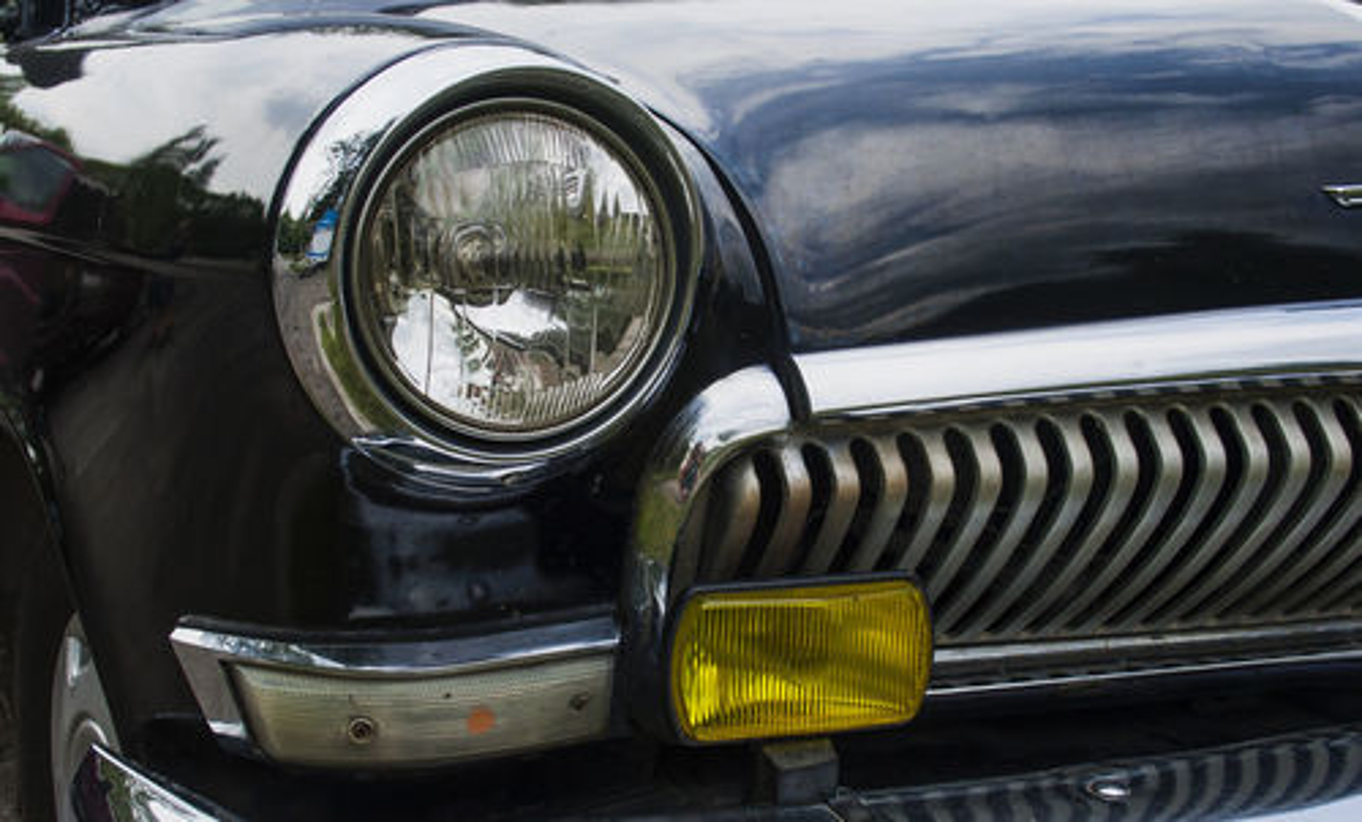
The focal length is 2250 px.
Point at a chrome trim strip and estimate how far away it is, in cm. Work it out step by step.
Position in the image: (366, 657)
Edge pixels: (186, 673), (616, 640)
Apparent span = sqrt((616 - 186)^2 + (673 - 640)^2) = 431 px
True span: about 22.5 cm
Distance = focal length * true span / apparent span = 2250 * 22.5 / 431 = 117.5 cm
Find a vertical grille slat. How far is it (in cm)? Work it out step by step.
Position in the image: (1180, 523)
Edge pixels: (1104, 621), (1221, 445)
Apparent span = sqrt((1221 - 1104)^2 + (621 - 445)^2) = 211 px
True span: about 11.9 cm
Distance = focal length * true span / apparent span = 2250 * 11.9 / 211 = 126.9 cm
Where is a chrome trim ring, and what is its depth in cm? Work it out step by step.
Position in the image: (339, 216)
Edge pixels: (377, 461), (518, 53)
Apparent span = sqrt((518 - 377)^2 + (461 - 53)^2) = 432 px
True span: about 22.0 cm
Distance = focal length * true span / apparent span = 2250 * 22.0 / 432 = 114.6 cm
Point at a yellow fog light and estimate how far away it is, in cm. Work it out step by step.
Position in the image: (799, 660)
Edge pixels: (671, 676), (930, 643)
Apparent span = sqrt((930 - 671)^2 + (676 - 643)^2) = 261 px
True span: about 14.0 cm
Distance = focal length * true span / apparent span = 2250 * 14.0 / 261 = 120.7 cm
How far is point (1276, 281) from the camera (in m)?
1.32
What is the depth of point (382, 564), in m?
1.16
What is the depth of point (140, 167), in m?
1.22
